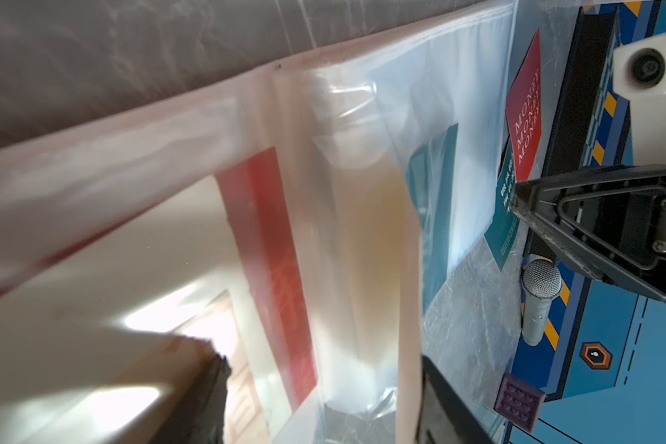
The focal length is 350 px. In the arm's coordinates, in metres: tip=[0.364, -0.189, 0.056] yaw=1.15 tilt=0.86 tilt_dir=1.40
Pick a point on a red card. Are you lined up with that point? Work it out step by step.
Red card: pixel (526, 89)
Going straight down, the gripper lands at: (254, 325)
Error right in the image ≈ 0.328 m
Error up in the image ≈ 0.057 m
Image right, in the arm's axes = (cos(yaw), sin(yaw)) = (cos(1.15), sin(1.15)) = (0.408, 0.913)
Image up, in the arm's axes = (-sin(yaw), cos(yaw)) = (-0.913, 0.408)
Move = error right × image right + error up × image up = 0.328 × (0.408, 0.913) + 0.057 × (-0.913, 0.408) = (0.082, 0.323) m
Target = tip + move = (0.364, -0.189) + (0.082, 0.323) = (0.446, 0.134) m
Length of the move = √(0.082² + 0.323²) = 0.333 m
Lined up (within 0.02 m)? 0.333 ≥ 0.02, so no
